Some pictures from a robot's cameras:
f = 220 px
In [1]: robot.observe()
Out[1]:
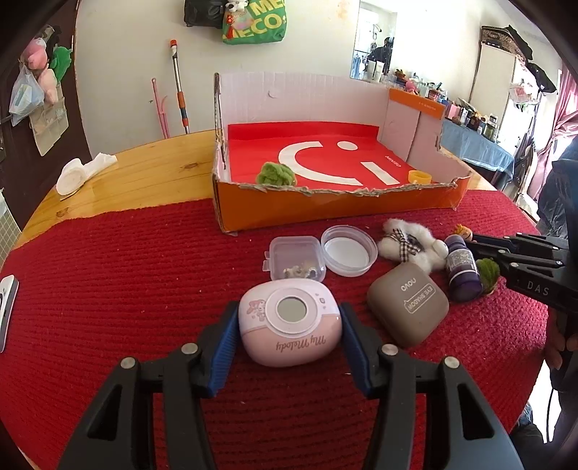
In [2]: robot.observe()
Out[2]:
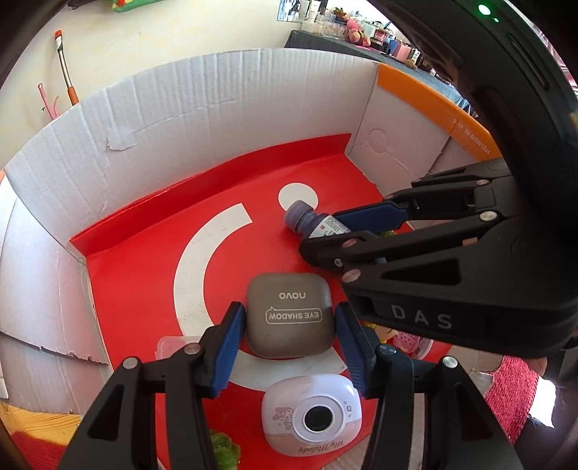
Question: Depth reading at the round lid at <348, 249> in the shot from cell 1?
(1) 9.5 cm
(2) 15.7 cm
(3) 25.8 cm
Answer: 2

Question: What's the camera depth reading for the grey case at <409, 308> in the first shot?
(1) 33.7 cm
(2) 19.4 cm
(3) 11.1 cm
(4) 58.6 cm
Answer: 3

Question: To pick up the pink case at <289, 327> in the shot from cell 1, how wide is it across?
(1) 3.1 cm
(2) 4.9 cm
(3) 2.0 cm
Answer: 2

